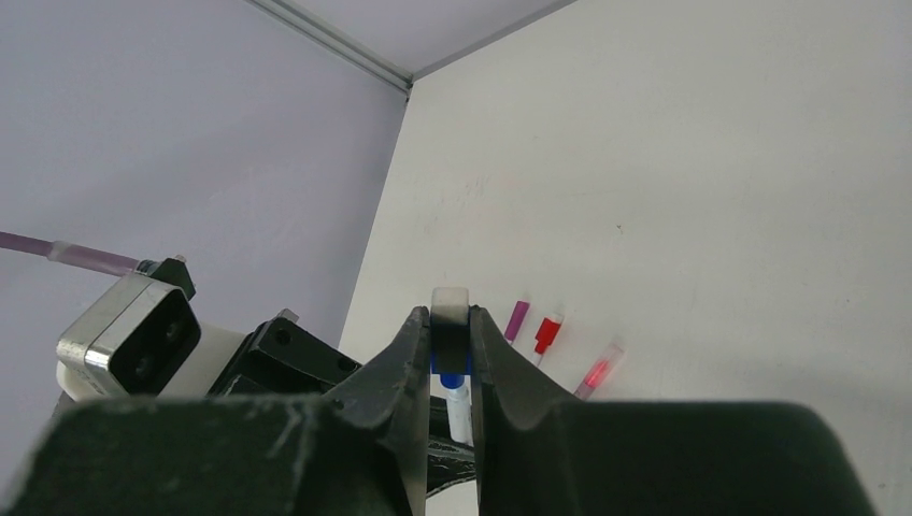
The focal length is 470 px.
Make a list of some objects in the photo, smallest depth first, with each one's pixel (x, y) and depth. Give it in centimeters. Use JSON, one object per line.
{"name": "red marker", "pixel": [610, 358], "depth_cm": 39.1}
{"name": "red marker", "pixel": [550, 326], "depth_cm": 43.7}

